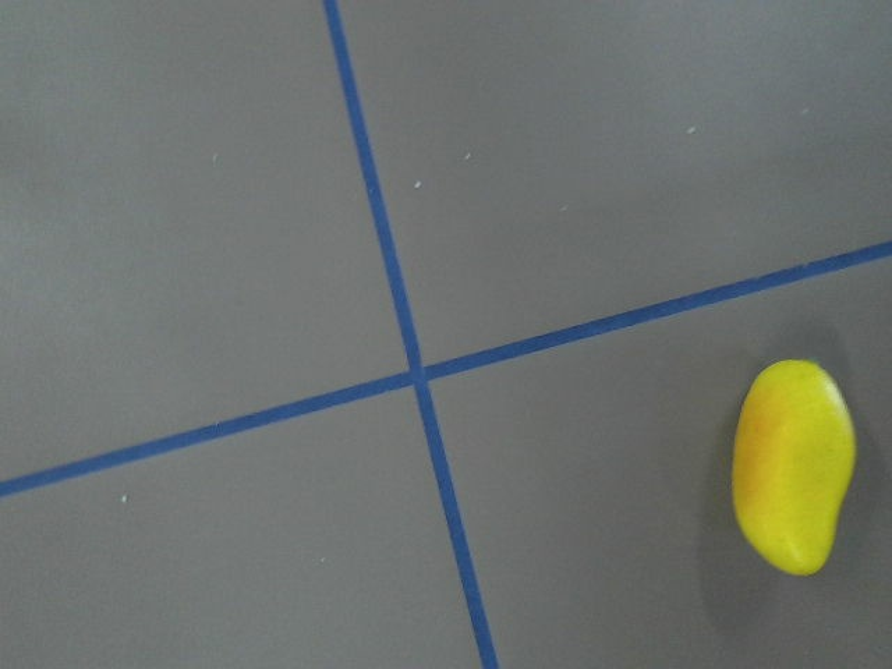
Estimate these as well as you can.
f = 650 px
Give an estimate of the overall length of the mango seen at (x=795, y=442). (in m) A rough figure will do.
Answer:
0.12 m end to end.
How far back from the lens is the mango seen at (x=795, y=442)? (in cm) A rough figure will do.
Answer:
I'd estimate 37 cm.
